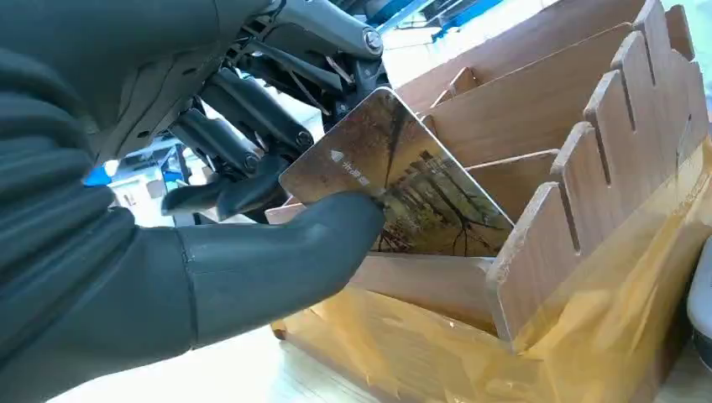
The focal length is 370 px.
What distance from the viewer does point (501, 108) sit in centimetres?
17.6

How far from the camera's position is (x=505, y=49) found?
208mm

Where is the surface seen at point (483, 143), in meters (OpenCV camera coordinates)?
(0.066, -0.031, 0.187)

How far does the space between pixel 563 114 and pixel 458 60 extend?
0.094m

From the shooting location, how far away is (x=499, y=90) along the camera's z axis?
173mm

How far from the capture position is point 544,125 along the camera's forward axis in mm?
165

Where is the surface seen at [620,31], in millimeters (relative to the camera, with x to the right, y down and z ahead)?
(98, -64, 133)

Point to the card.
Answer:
[395,180]

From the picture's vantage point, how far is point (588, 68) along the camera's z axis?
14.5 centimetres

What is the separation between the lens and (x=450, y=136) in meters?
0.198

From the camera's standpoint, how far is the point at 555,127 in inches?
6.36

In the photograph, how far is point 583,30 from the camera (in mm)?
177
